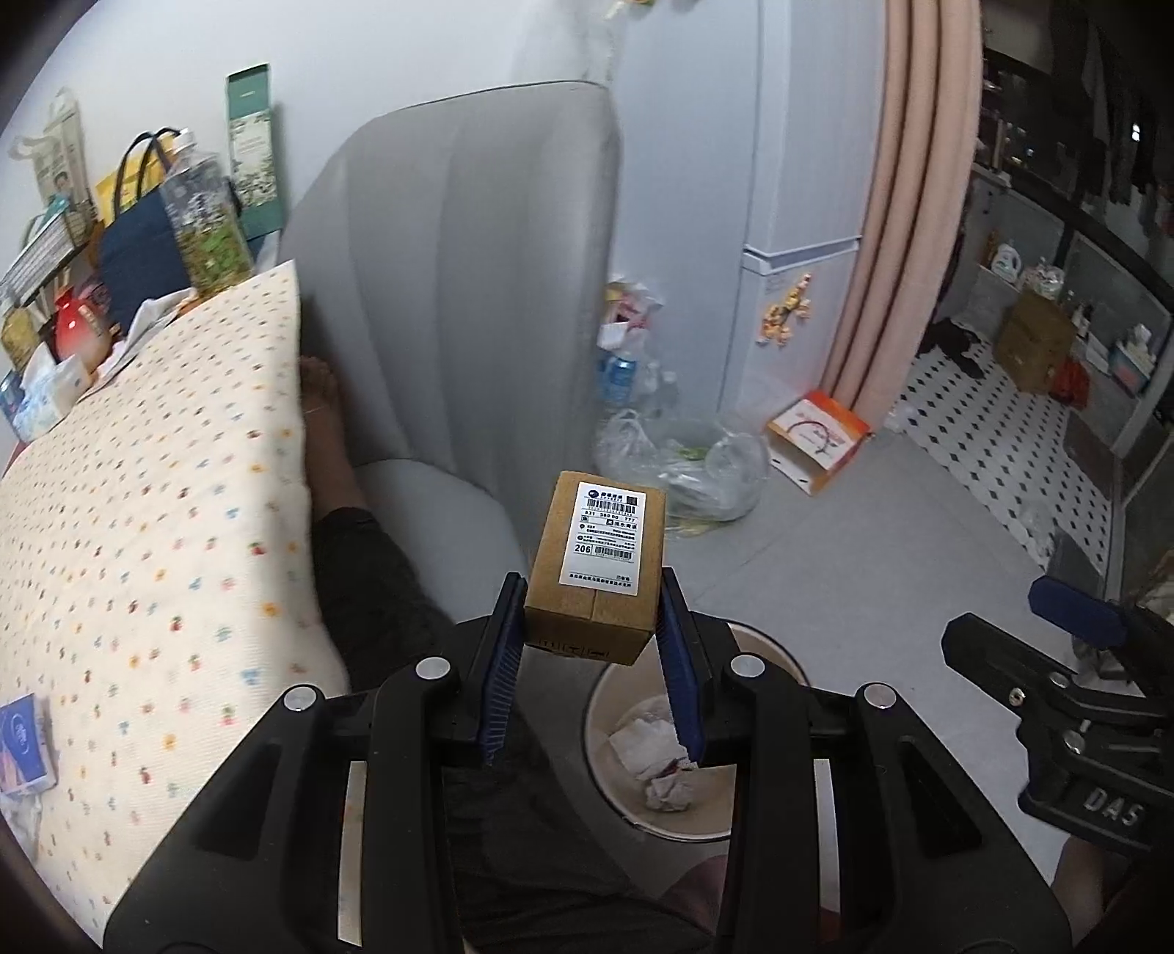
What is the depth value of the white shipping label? 4.4 inches
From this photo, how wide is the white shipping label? 0.7 inches
